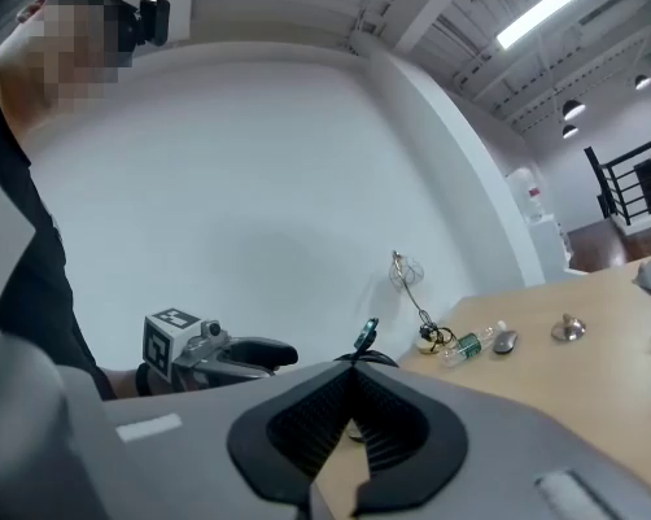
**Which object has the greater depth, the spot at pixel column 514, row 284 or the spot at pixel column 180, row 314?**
The spot at pixel column 514, row 284.

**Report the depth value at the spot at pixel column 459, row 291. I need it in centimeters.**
About 90.6 centimeters.

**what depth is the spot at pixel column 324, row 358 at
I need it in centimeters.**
About 62.5 centimeters.

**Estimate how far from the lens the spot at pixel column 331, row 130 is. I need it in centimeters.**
About 92.6 centimeters.

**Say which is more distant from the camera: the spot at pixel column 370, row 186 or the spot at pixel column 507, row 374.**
The spot at pixel column 370, row 186.

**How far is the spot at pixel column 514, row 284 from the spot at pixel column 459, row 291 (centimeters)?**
About 39.1 centimeters.

